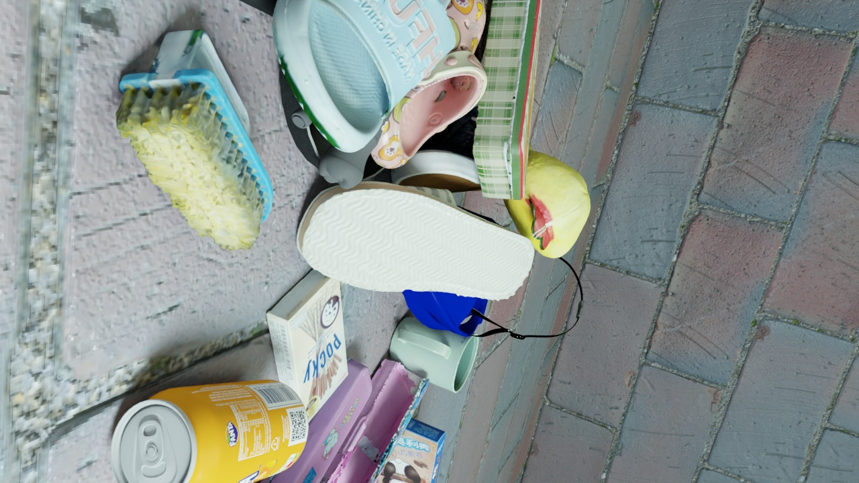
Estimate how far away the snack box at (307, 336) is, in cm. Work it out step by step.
Edge pixels: (299, 280), (312, 418)
Real size parallel to the image plane ≈ 13.8 cm
Apparent size = √((312 − 299)² + (418 − 280)²) = 139 px
Focal length ≈ 620 px
Depth = focal length × real size / apparent size = 620 × 13.8 / 139 = 61.6 cm
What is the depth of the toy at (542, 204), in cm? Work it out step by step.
Edge pixels: (574, 169), (534, 248)
Real size parallel to the image plane ≈ 10.7 cm
Apparent size = √((574 − 534)² + (248 − 169)²) = 89 px
Depth = focal length × real size / apparent size = 620 × 10.7 / 89 = 74.5 cm
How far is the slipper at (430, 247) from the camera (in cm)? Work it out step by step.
Edge pixels: (300, 223), (533, 261)
Real size parallel to the image plane ≈ 23.8 cm
Apparent size = √((533 − 300)² + (261 − 223)²) = 236 px
Depth = focal length × real size / apparent size = 620 × 23.8 / 236 = 62.5 cm
